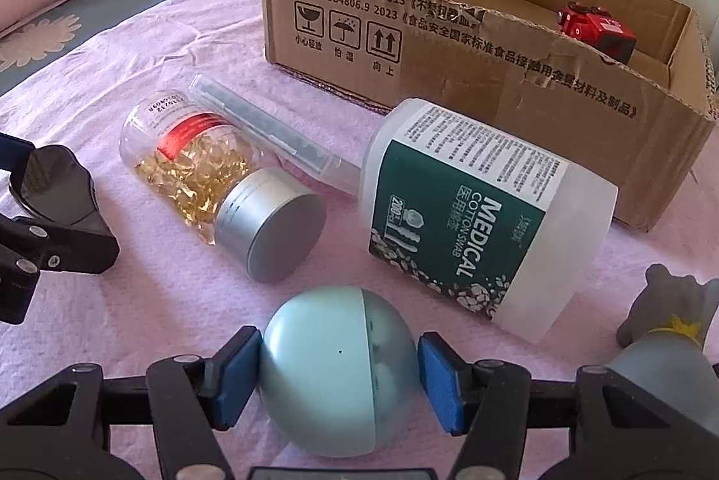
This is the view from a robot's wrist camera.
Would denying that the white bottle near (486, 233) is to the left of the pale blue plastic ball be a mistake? no
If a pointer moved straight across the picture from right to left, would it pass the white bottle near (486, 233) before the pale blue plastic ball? yes
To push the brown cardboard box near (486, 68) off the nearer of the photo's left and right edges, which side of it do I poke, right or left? left
